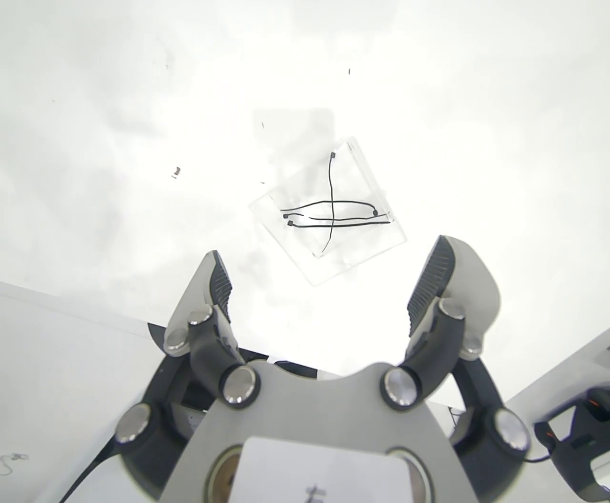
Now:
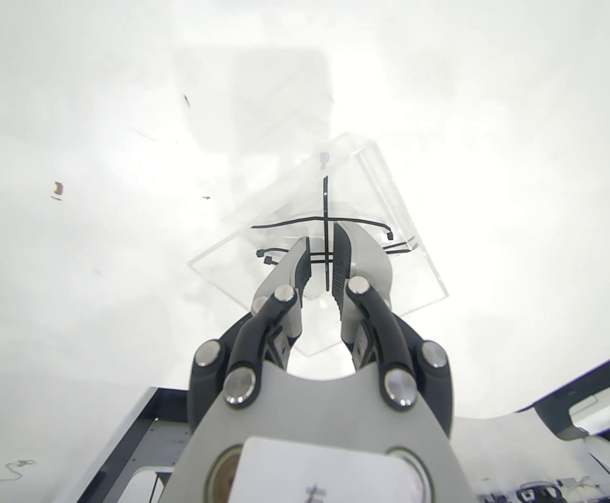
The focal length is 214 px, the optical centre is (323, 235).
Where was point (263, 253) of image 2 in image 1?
[287, 216]
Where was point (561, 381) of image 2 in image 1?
[532, 365]
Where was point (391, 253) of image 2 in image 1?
[376, 223]
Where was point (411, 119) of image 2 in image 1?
[385, 134]
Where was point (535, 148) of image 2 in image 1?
[466, 155]
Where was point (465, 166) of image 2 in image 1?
[422, 165]
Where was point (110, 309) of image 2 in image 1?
[178, 255]
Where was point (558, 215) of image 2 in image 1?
[492, 203]
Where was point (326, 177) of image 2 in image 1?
[332, 167]
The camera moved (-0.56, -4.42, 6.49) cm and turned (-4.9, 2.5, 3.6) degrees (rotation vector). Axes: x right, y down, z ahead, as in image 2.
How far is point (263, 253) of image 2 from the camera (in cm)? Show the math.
Match in image 1: (287, 216)
Lens distortion: small
Corrected for the turn = (287, 216) rotated by (4.9, -2.5, -3.6) degrees = (275, 200)
Parallax in y = 200 - 253 = -53 px
Pixels from centre = 200 - 235 = -35 px
Depth = (focal length * move down - pixels from centre * move ahead) / parallax = (214 * (-4.42) - (-35) * 6.49) / (-53) = (-945.88 - (-227.15)) / (-53) = -718.73 / (-53) = 13.6 cm
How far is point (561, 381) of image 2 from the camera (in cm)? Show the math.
Match in image 1: (532, 365)
Lens distortion: small
Corrected for the turn = (532, 365) rotated by (4.9, -2.5, -3.6) degrees = (513, 325)
Parallax in y = 325 - 381 = -56 px
Pixels from centre = 325 - 235 = 90 px
Depth = (focal length * move down - pixels from centre * move ahead) / parallax = (214 * (-4.42) - 90 * 6.49) / (-56) = (-945.88 - 584.1) / (-56) = -1529.98 / (-56) = 27.3 cm
